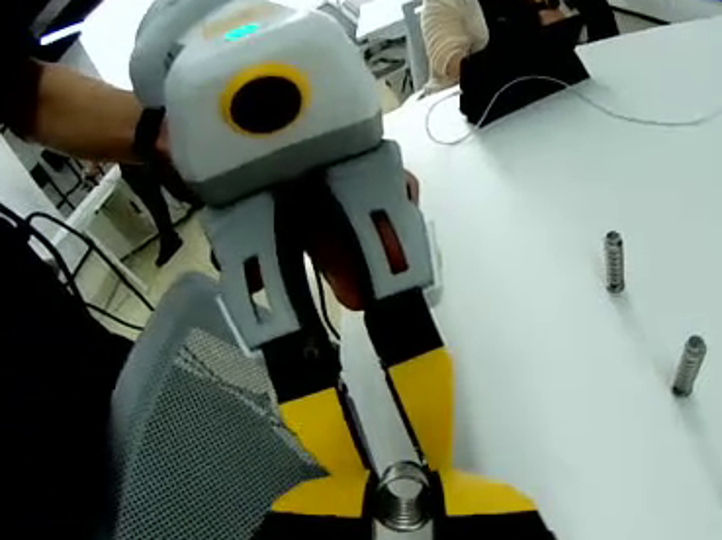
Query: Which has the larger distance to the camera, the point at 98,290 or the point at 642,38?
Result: the point at 98,290
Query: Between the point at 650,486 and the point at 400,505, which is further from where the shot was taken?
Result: the point at 650,486
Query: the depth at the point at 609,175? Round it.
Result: 38 centimeters
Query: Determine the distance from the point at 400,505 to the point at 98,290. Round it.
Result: 407 centimeters
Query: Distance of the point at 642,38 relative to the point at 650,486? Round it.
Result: 82 centimeters
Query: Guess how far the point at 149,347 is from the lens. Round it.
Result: 29 centimeters
